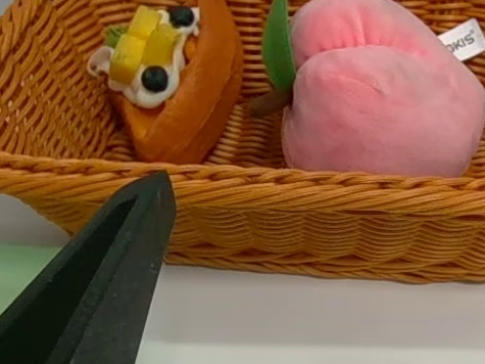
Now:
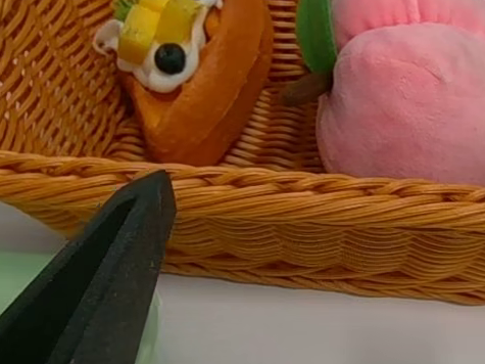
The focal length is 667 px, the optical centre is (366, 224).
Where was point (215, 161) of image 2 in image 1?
[195, 163]
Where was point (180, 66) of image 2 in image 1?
[163, 86]
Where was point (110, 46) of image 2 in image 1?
[102, 69]
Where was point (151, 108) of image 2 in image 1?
[139, 122]
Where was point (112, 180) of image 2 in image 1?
[112, 177]
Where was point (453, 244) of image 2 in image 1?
[394, 227]
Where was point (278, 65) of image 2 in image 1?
[248, 83]
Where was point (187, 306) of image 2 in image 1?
[172, 290]
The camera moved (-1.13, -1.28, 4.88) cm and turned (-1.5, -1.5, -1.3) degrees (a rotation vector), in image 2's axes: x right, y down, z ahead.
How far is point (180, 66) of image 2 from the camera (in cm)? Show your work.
Match in image 1: (163, 86)
Lens distortion: small
Corrected for the turn = (163, 86) rotated by (1.5, 1.5, 1.3) degrees = (184, 64)
Parallax in x = 184 - 180 = 4 px, too small to triangulate
Depth ≈ 27.7 cm
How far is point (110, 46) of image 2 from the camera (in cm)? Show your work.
Match in image 1: (102, 69)
Lens distortion: small
Corrected for the turn = (102, 69) rotated by (1.5, 1.5, 1.3) degrees = (124, 46)
Parallax in x = 124 - 110 = 14 px
Pixels from centre = 124 - 366 = -242 px
Depth = (focal length × move right - pixels from centre × move ahead) / parallax = (667 × (-1.13) - (-242) × 4.88) / 14 = (-753.71 - (-1180.96)) / 14 = 427.25 / 14 = 30.5 cm
